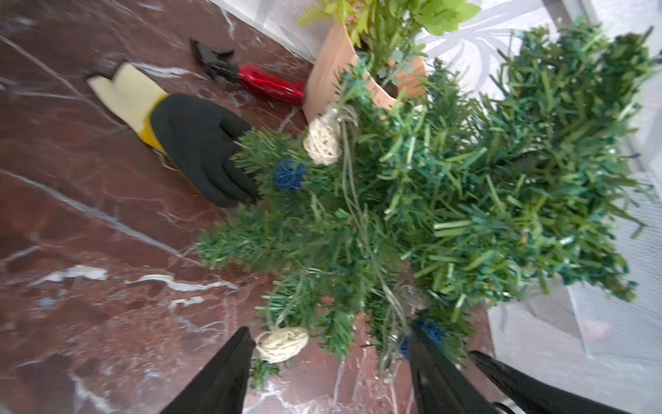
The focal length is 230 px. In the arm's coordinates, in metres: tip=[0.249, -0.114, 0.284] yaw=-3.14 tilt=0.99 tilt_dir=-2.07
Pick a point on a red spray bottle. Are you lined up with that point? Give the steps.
Red spray bottle: pixel (265, 84)
Going straight down, the gripper lands at: (206, 310)
Error right in the image ≈ 0.033 m
Error up in the image ≈ 0.349 m
Image right, in the arm's axes = (cos(yaw), sin(yaw)) = (cos(-3.14), sin(-3.14)) = (-1.000, -0.002)
Image up, in the arm's axes = (-sin(yaw), cos(yaw)) = (0.002, -1.000)
Move = error right × image right + error up × image up = 0.033 × (-1.000, -0.002) + 0.349 × (0.002, -1.000) = (-0.032, -0.349) m
Goal = tip + move = (0.249, -0.114) + (-0.032, -0.349) = (0.217, -0.463) m
Length of the move = √((-0.032)² + (-0.349)²) = 0.350 m
Lined up (within 0.02 m)? 0.350 ≥ 0.02, so no
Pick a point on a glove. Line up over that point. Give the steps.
Glove: pixel (196, 128)
Going straight down, the gripper lands at: (206, 310)
Error right in the image ≈ -0.055 m
Error up in the image ≈ 0.226 m
Image right, in the arm's axes = (cos(yaw), sin(yaw)) = (cos(-3.14), sin(-3.14)) = (-1.000, -0.002)
Image up, in the arm's axes = (-sin(yaw), cos(yaw)) = (0.002, -1.000)
Move = error right × image right + error up × image up = -0.055 × (-1.000, -0.002) + 0.226 × (0.002, -1.000) = (0.055, -0.226) m
Goal = tip + move = (0.249, -0.114) + (0.055, -0.226) = (0.304, -0.340) m
Length of the move = √(0.055² + (-0.226)²) = 0.233 m
Lined up before moving (within 0.02 m)? 0.233 ≥ 0.02, so no
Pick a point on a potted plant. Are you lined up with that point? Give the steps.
Potted plant: pixel (380, 26)
Going straight down, the gripper lands at: (206, 310)
Error right in the image ≈ 0.139 m
Error up in the image ≈ 0.368 m
Image right, in the arm's axes = (cos(yaw), sin(yaw)) = (cos(-3.14), sin(-3.14)) = (-1.000, -0.002)
Image up, in the arm's axes = (-sin(yaw), cos(yaw)) = (0.002, -1.000)
Move = error right × image right + error up × image up = 0.139 × (-1.000, -0.002) + 0.368 × (0.002, -1.000) = (-0.138, -0.368) m
Goal = tip + move = (0.249, -0.114) + (-0.138, -0.368) = (0.111, -0.482) m
Length of the move = √((-0.138)² + (-0.368)²) = 0.393 m
Lined up (within 0.02 m)? 0.393 ≥ 0.02, so no
